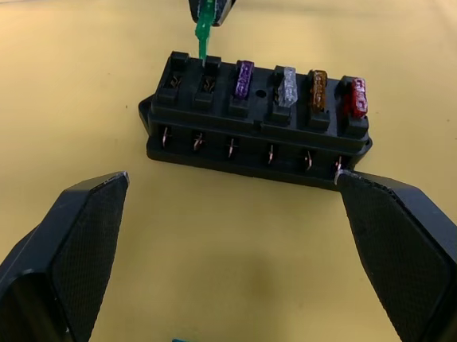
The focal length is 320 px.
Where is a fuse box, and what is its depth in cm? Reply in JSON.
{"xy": [279, 123], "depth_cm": 12.7}
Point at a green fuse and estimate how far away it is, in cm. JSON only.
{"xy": [206, 16], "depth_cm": 11.1}
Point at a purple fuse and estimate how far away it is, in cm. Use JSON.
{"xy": [247, 65], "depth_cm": 13.4}
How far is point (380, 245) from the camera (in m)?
0.077
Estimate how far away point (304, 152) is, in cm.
13.3
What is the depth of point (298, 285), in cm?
11.3
